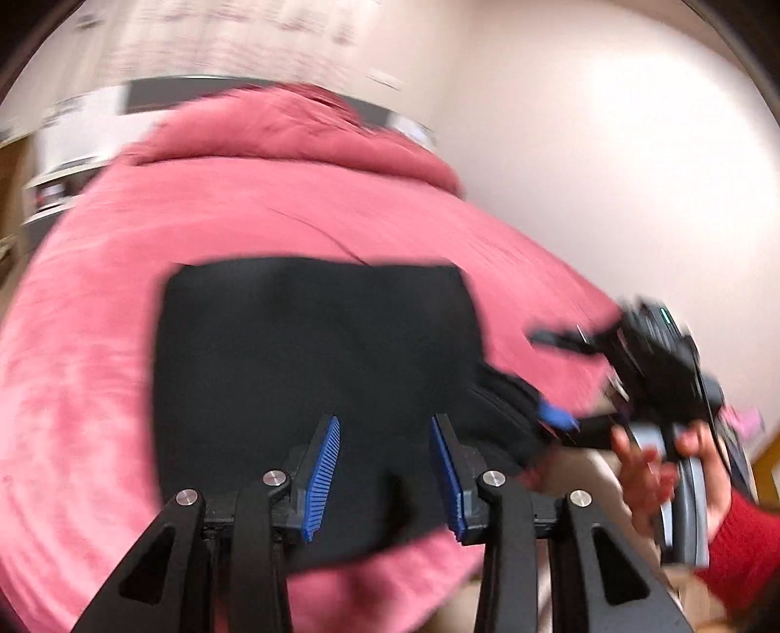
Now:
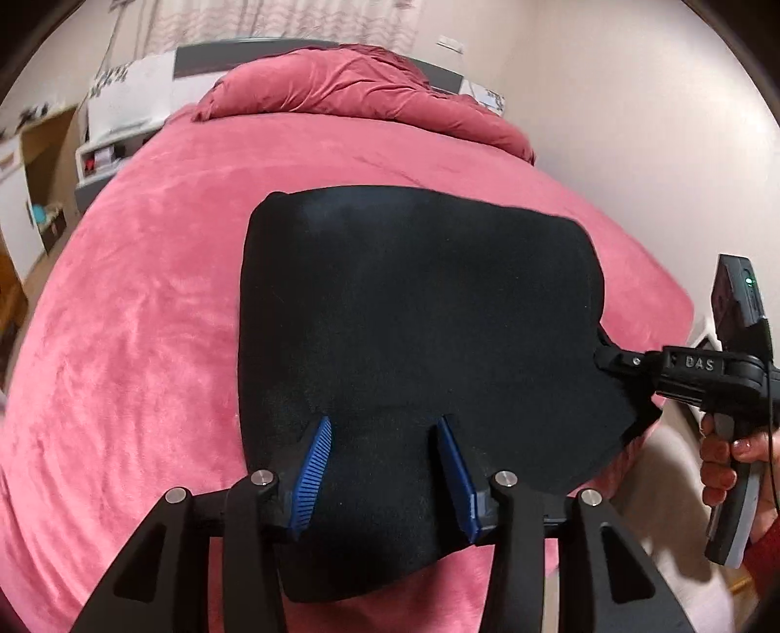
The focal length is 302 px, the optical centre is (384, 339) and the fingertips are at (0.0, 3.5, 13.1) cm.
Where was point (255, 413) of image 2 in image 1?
[170, 455]
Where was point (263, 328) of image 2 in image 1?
[175, 384]
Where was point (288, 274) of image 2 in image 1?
[194, 338]
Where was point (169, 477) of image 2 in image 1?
[111, 506]
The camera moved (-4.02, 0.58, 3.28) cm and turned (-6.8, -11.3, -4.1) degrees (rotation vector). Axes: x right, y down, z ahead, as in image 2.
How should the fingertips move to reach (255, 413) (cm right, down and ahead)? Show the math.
Match in image 1: (170, 455)
Lens distortion: too large to triangulate
Depth ≈ 12.6 cm
Right of the camera ≈ -5.9 cm
Down from the camera ≈ 3.4 cm
From the fingertips = (right, down, depth) − fingertips = (-5.9, 3.4, 12.6) − (0.0, 3.5, 13.1) = (-5.9, -0.1, -0.5) cm
Would closing now pinch that exact spot? no
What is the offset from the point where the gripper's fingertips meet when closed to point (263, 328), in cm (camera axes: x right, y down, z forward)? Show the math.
Match in image 1: (175, 384)
Lens distortion: too large to triangulate
Depth ≈ 14.2 cm
Right of the camera ≈ -6.0 cm
Down from the camera ≈ -0.5 cm
From the fingertips = (right, down, depth) − fingertips = (-6.0, -0.5, 14.2) − (0.0, 3.5, 13.1) = (-6.0, -4.0, 1.1) cm
Would closing now pinch that exact spot? no
